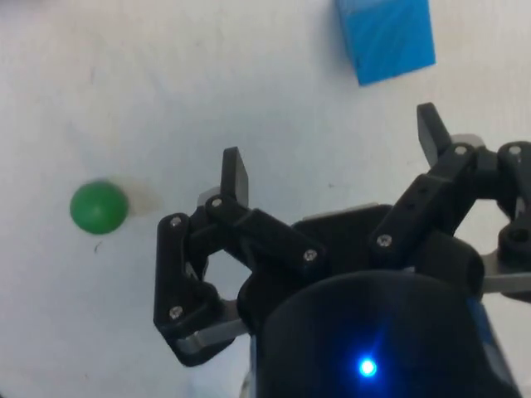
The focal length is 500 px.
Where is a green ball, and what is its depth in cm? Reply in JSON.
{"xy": [98, 205], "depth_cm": 40.5}
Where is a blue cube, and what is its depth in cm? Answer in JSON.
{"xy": [387, 35], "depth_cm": 30.9}
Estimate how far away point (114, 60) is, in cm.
36.7
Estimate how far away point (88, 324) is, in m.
0.55
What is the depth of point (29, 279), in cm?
50.5
